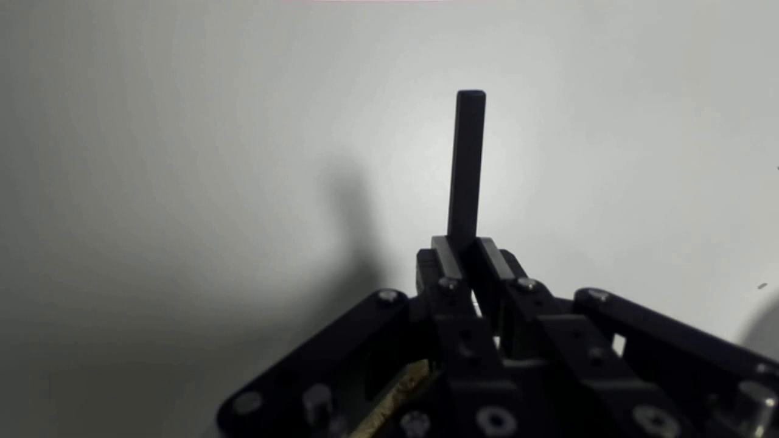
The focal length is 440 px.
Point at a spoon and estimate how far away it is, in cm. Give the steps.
Location: (467, 161)
Endpoints: (460, 251), (471, 90)
Span in pixels = sqrt((471 - 460)**2 + (251 - 90)**2) = 161 px
Real span ~ 5.9 cm
Depth = focal length * real span / span in pixels = 440 * 5.9 / 161 = 16.1 cm
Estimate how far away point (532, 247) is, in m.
0.263
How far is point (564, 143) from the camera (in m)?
0.267
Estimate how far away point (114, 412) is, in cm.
21.6
